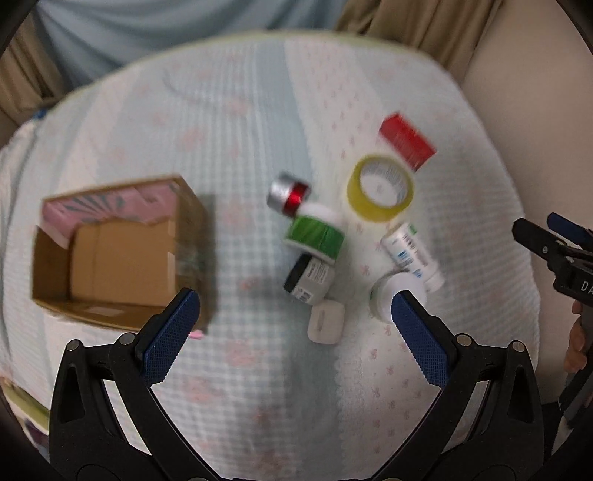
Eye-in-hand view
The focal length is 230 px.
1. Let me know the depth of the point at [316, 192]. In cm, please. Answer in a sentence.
The camera sees the point at [316, 192] at a depth of 36.4 cm.
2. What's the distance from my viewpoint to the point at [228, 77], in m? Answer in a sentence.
Relative to the camera, the point at [228, 77] sits at a depth of 0.432 m.
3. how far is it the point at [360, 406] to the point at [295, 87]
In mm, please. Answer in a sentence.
In the real scene, the point at [360, 406] and the point at [295, 87] are separated by 617 mm, point to point.
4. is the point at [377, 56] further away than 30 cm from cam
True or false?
True.
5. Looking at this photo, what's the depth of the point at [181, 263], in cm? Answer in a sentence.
Relative to the camera, the point at [181, 263] sits at a depth of 23.5 cm.
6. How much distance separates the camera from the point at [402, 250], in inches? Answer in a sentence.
The point at [402, 250] lies at roughly 11.7 in from the camera.
